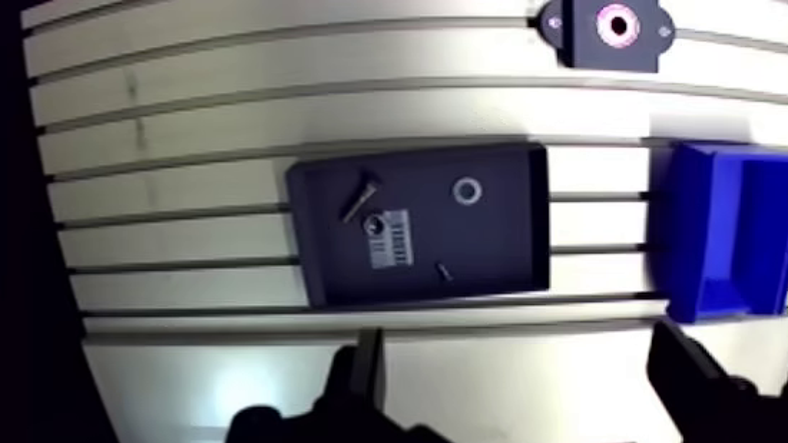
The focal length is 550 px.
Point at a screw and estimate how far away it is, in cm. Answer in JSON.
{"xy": [366, 195], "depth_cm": 44.2}
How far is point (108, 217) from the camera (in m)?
0.466
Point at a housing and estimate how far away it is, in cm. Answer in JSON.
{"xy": [593, 32], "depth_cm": 38.4}
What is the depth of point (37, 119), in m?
0.422
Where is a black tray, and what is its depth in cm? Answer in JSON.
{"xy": [513, 251], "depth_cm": 47.8}
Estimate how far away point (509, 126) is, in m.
0.439
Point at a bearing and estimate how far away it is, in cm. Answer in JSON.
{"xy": [467, 188], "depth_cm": 45.4}
